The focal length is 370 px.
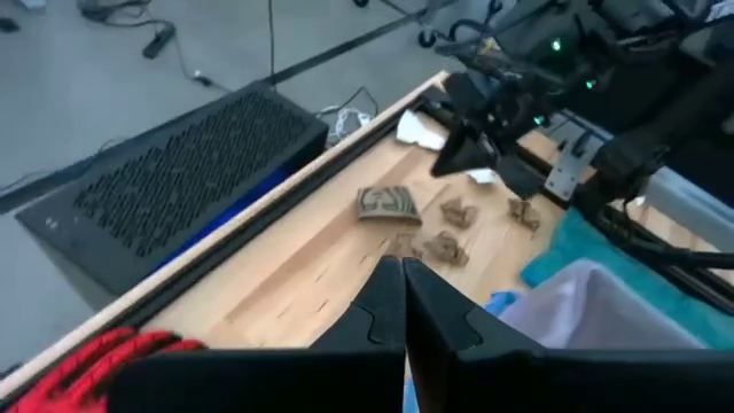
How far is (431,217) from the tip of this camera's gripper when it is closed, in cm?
49.8

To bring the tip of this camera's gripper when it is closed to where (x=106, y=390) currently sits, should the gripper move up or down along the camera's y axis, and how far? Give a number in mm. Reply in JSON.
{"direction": "down", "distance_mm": 134}

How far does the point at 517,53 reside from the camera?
0.35 metres

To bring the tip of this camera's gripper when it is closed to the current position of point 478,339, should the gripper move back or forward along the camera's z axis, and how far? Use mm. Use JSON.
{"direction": "back", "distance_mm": 49}

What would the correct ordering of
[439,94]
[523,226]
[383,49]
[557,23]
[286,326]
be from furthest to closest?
[383,49] → [439,94] → [523,226] → [286,326] → [557,23]

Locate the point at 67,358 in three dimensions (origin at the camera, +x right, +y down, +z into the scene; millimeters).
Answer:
(-282, 138, 342)

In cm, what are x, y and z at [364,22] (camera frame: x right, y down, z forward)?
(-4.1, -129.2, 254.3)

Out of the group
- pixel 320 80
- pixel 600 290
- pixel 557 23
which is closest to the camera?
pixel 600 290

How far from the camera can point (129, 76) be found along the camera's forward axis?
66.41 inches

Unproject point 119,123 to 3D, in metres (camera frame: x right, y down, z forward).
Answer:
(-1.027, -0.357, 1.512)

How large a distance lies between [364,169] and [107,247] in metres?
0.46

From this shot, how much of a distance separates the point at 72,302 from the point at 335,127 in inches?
46.76

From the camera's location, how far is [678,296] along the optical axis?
0.61 metres

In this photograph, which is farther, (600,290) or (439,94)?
(439,94)

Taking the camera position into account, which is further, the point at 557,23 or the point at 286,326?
the point at 286,326

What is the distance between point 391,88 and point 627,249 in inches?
67.84

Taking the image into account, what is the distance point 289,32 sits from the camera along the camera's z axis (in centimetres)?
222.5

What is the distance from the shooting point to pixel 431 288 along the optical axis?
0.08 meters

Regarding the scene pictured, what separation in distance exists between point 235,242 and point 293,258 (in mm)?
76

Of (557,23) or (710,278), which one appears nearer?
(557,23)

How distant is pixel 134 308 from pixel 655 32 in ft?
1.92

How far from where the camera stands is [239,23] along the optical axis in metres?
2.19

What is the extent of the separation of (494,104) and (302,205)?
0.30 m

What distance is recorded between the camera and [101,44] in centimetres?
176.8

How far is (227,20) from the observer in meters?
2.17

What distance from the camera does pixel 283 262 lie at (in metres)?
0.49

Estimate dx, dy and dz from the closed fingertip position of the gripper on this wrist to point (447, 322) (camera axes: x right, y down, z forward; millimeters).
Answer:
(4, 1, -43)
